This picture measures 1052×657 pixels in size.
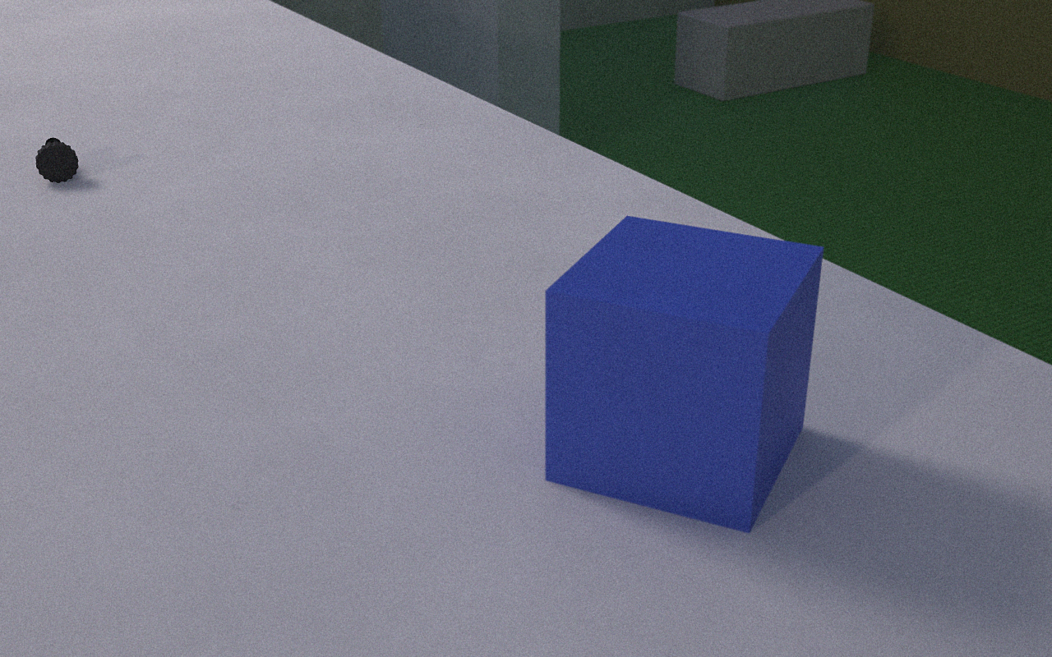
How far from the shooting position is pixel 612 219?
0.393 meters

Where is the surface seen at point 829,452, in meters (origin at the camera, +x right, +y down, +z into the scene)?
(0.068, 0.028, 0.265)

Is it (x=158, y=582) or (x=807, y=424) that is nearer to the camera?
(x=158, y=582)

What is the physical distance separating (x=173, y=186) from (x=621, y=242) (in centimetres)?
22.5

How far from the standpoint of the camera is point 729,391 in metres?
0.226

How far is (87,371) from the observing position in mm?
301

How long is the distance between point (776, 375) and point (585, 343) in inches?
1.50

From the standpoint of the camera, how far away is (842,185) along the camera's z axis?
8.554 ft

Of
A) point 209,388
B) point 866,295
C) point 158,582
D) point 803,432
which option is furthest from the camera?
point 866,295

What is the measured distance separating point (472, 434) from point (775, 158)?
260.4cm

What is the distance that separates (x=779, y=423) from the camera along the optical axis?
0.246 meters

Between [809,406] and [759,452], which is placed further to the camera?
[809,406]

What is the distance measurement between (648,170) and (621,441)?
2.506 m

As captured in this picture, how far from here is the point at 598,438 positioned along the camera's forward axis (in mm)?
244

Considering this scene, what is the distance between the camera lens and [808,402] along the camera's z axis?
11.21 inches

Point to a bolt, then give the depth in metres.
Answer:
(57, 161), 0.425 metres

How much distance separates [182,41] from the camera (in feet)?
2.061

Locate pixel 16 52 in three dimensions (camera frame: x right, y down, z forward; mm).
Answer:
(-262, -142, 608)
